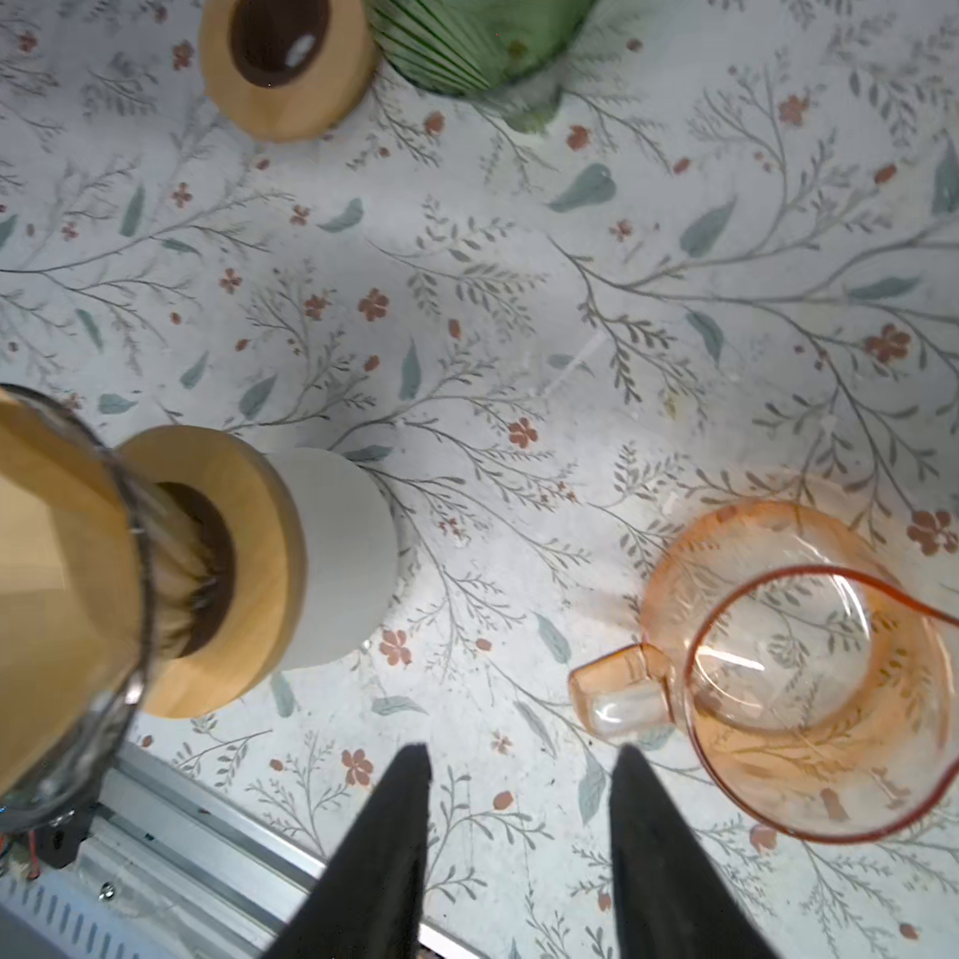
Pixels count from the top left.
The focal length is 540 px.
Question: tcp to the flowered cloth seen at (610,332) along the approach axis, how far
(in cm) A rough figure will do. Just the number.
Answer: 20

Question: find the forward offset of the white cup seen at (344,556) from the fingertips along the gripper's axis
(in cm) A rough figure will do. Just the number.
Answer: 12

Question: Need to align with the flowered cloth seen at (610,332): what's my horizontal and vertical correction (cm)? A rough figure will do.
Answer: right 5 and up 3

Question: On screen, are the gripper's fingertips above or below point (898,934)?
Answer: above

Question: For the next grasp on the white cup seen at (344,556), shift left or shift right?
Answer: left

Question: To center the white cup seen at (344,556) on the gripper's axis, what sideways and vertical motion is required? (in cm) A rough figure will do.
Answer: left 7 and down 4

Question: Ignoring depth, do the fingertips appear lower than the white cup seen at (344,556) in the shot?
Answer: yes

